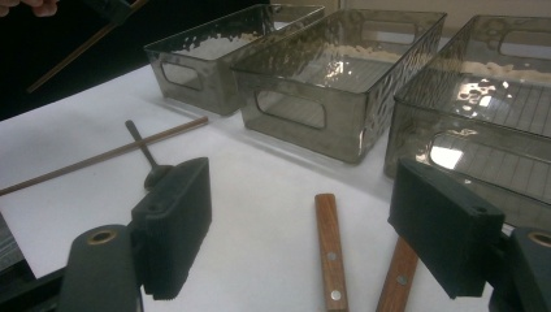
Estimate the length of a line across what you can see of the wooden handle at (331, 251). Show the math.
Actual span: about 1.4 cm
Endpoints: (320, 253), (340, 251)
Span in the image = sqrt((340 - 320)^2 + (253 - 251)^2) = 20 px
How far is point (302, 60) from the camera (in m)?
0.41
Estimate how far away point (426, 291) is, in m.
0.17
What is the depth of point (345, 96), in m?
0.23
